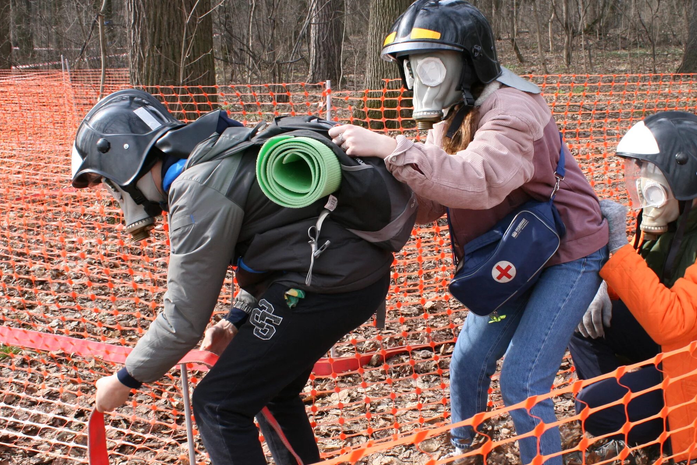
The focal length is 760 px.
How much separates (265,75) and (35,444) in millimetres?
10319

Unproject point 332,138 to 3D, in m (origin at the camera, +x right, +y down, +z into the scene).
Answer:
(-0.05, -0.29, 2.38)

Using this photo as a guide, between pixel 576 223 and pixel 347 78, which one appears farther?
pixel 347 78

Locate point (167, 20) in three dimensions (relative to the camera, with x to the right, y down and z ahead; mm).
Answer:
(-1571, -1843, 6784)

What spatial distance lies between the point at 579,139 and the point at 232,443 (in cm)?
739

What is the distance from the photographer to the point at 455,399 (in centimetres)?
311

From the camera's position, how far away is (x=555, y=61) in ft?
69.7

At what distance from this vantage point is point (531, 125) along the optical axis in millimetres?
2501

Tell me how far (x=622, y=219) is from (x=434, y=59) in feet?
3.16

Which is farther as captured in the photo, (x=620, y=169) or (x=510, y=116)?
(x=620, y=169)

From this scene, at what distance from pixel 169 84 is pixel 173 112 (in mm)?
461

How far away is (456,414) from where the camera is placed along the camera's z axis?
3140 millimetres

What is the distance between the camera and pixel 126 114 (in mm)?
2521

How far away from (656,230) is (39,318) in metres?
4.20

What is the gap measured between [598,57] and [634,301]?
20.2 metres

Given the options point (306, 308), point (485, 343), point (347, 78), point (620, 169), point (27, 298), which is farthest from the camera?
point (347, 78)

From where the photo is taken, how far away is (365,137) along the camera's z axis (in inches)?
90.7

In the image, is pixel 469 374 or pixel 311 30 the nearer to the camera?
pixel 469 374

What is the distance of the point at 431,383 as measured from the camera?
4.29 meters

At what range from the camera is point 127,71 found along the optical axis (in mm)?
14132

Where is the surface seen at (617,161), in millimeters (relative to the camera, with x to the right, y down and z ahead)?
(2952, -773, 8191)

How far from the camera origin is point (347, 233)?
7.90 feet

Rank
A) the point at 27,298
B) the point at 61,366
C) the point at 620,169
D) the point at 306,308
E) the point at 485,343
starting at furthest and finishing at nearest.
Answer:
the point at 620,169 > the point at 27,298 > the point at 61,366 > the point at 485,343 > the point at 306,308
